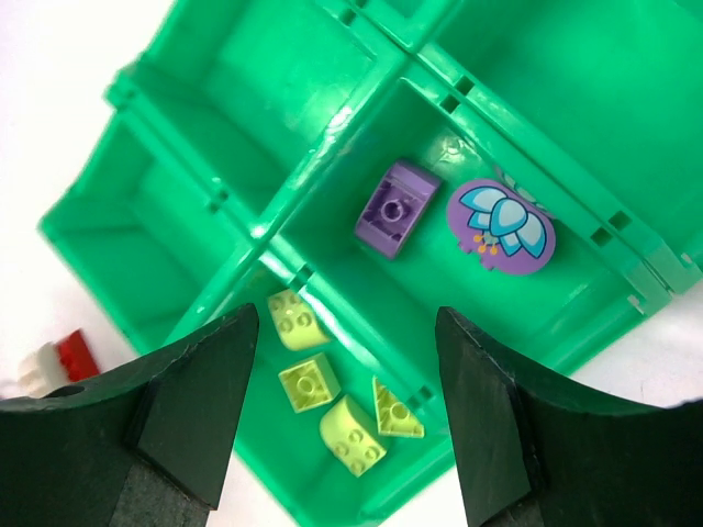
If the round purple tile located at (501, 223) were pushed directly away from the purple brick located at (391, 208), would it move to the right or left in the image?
Right.
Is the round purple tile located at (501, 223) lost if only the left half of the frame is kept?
Yes.
